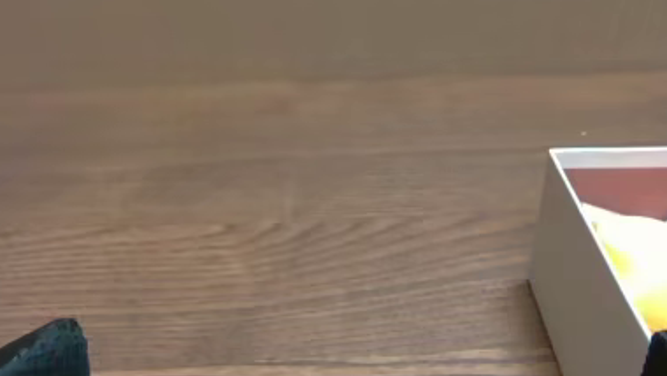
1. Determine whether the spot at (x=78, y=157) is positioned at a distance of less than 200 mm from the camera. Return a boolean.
False
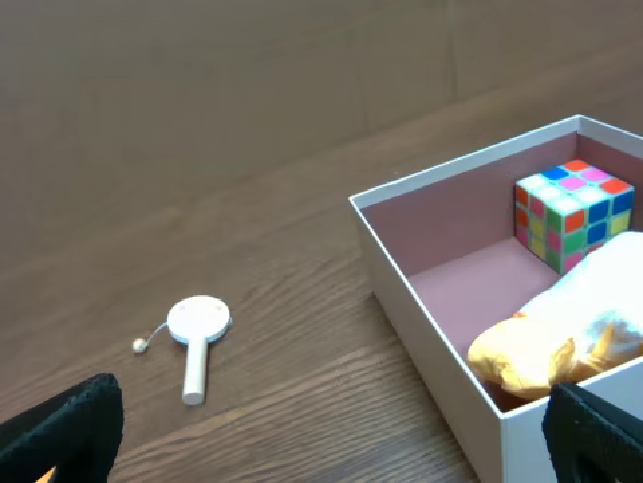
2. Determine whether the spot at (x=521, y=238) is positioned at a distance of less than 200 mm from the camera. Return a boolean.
False
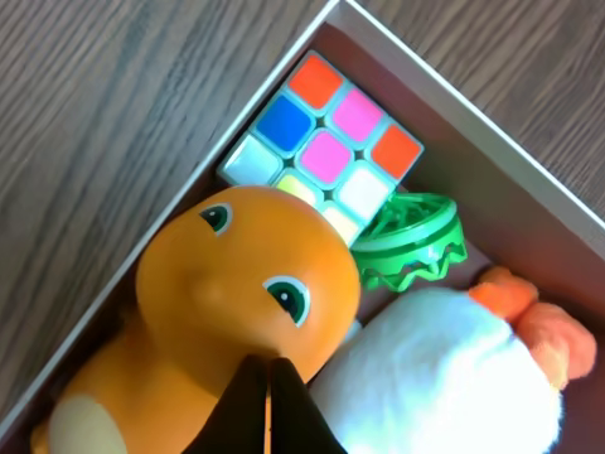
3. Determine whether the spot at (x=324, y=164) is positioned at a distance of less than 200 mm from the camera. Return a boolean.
True
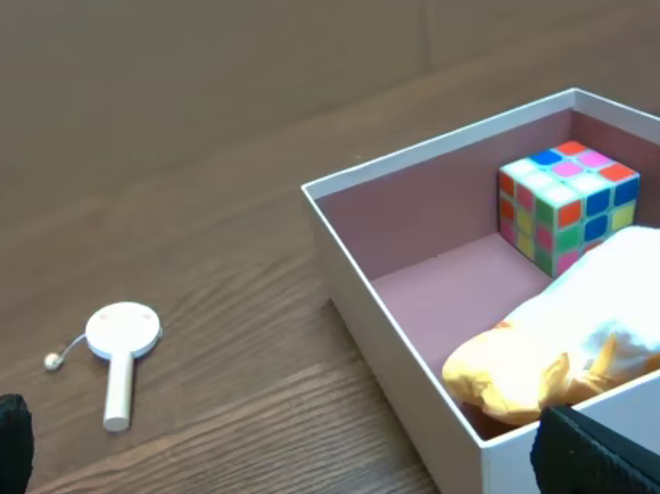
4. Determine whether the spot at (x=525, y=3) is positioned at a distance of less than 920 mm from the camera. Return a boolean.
True
